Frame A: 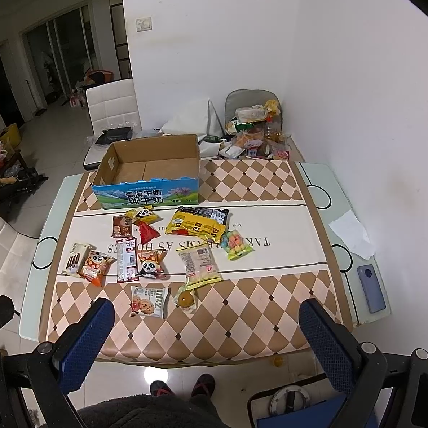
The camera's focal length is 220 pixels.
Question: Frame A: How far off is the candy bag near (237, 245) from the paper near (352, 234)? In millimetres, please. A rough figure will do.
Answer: 413 millimetres

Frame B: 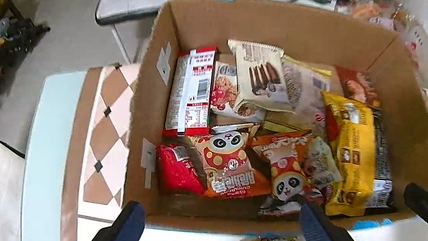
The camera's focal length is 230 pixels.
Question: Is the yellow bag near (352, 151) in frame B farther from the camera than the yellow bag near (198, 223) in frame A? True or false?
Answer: False

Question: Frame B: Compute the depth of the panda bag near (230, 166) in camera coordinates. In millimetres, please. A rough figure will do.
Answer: 242 millimetres

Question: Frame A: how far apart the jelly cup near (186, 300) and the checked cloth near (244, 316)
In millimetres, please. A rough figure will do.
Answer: 146 millimetres

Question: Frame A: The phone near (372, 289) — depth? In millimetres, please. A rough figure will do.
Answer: 528 millimetres

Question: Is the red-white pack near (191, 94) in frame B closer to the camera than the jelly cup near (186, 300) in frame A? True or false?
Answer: True

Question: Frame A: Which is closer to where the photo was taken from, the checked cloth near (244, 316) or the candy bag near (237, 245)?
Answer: The checked cloth

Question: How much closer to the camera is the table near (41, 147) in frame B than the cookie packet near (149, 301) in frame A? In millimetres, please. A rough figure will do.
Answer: 210 millimetres

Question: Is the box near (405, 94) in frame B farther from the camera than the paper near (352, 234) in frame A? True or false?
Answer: False

